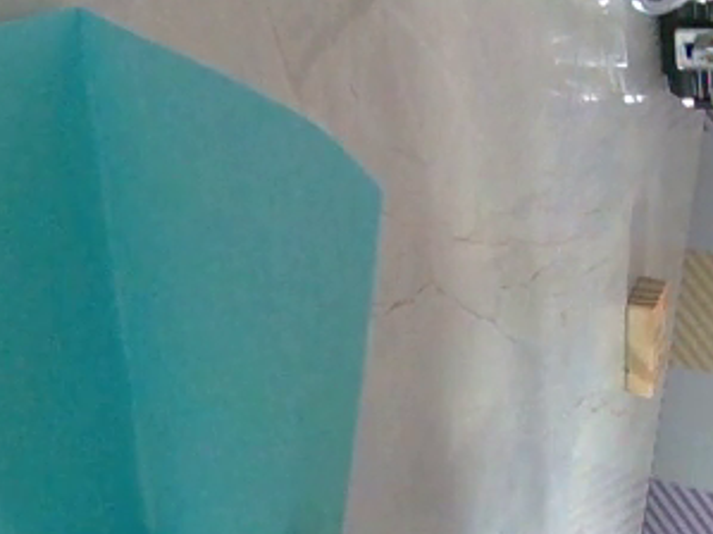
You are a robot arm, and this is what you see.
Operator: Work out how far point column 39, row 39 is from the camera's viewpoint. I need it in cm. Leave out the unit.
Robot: 13.4
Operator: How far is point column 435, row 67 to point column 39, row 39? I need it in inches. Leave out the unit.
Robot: 5.7
